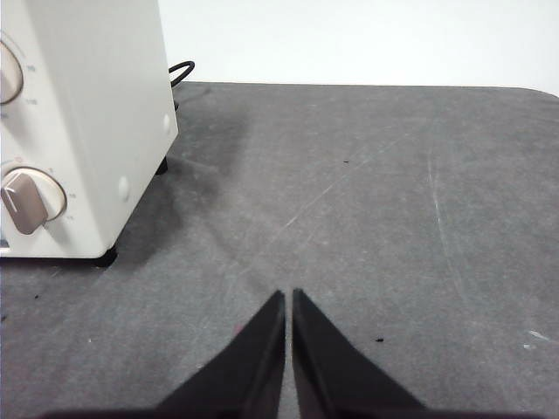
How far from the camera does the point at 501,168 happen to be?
1.445 ft

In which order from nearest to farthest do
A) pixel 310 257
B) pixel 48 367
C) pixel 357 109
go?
pixel 48 367 < pixel 310 257 < pixel 357 109

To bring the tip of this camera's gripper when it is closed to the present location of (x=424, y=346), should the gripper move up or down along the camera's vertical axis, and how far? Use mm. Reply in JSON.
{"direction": "down", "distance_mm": 57}

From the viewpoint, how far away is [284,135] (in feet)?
1.663

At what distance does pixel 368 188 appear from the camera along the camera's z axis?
401mm

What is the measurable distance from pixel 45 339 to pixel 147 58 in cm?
22.5

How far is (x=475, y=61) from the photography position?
0.650 meters

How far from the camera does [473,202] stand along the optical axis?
0.384 m

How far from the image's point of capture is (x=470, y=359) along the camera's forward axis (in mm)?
239

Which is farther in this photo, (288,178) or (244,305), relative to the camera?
(288,178)

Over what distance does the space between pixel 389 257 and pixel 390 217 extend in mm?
55

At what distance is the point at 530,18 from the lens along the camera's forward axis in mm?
609

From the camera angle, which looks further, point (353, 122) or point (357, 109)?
point (357, 109)

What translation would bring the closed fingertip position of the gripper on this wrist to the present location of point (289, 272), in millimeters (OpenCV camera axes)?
(1, 20, 176)

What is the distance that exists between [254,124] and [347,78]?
0.229 m

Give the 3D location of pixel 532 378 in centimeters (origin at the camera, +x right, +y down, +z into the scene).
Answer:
(14.3, 9.9, 22.9)

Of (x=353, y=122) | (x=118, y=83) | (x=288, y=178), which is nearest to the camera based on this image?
(x=118, y=83)

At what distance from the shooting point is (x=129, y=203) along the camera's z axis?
0.301 m

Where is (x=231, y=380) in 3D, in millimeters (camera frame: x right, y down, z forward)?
(-10, 32, 74)

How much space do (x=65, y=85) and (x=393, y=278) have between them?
246 millimetres

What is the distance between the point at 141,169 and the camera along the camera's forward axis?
1.057 feet

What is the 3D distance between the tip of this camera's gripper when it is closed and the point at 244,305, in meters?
0.155

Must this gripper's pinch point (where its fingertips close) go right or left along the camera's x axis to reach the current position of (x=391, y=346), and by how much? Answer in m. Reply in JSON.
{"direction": "right", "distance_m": 0.064}

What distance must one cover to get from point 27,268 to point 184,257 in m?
0.115

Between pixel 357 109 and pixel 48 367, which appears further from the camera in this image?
pixel 357 109

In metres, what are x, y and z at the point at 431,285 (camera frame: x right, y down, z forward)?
(0.106, 0.057, 0.290)

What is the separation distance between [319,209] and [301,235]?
0.044 m
